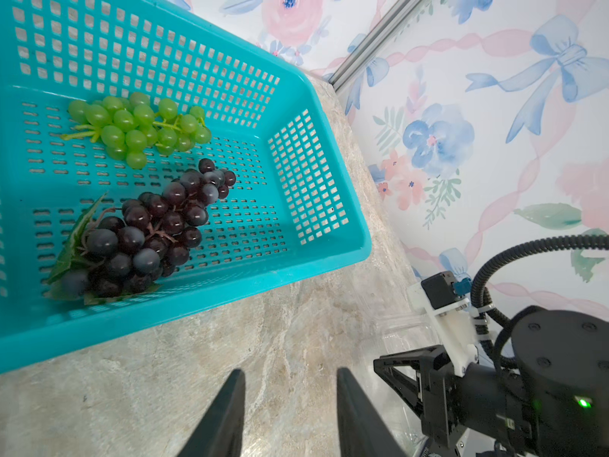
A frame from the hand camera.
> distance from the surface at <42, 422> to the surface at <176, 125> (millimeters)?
259 mm
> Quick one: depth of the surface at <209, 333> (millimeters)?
254 mm
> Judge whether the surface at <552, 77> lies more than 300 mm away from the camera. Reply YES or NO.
YES
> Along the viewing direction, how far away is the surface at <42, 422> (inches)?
6.3 in
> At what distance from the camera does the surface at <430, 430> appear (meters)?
0.234 m
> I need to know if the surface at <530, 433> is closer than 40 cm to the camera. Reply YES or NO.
YES
